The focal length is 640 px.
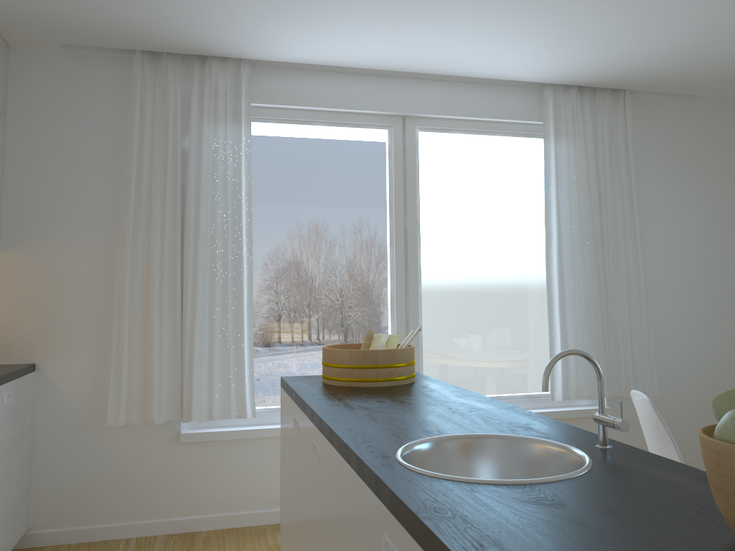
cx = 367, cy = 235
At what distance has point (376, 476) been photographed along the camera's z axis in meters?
1.20

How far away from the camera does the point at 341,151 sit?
13.3 feet

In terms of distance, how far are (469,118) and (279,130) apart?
4.12 ft

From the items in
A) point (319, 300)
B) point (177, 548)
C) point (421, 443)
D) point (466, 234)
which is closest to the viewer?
point (421, 443)

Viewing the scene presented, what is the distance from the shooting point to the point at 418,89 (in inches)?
163

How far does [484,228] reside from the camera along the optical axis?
4248 millimetres

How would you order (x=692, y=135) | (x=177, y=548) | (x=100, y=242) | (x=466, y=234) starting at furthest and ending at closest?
(x=692, y=135) → (x=466, y=234) → (x=100, y=242) → (x=177, y=548)

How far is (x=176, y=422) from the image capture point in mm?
3566

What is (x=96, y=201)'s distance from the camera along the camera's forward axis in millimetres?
3577

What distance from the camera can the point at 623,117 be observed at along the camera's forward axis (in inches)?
174

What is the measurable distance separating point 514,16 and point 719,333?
283 cm

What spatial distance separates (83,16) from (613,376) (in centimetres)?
378

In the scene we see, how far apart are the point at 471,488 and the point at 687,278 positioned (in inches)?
157

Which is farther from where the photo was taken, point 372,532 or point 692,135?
point 692,135

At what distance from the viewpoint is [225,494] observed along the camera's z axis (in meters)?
3.59

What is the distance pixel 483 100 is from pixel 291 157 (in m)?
1.34

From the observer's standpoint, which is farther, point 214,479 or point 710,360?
point 710,360

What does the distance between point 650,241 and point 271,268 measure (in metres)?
2.64

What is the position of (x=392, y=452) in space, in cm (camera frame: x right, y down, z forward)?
(5, 47, 137)

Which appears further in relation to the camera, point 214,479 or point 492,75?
point 492,75

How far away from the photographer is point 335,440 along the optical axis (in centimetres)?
158

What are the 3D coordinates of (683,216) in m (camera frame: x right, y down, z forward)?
(2.26, -0.14, 4.54)

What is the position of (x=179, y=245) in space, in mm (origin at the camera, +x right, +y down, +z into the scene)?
(-1060, 58, 3586)
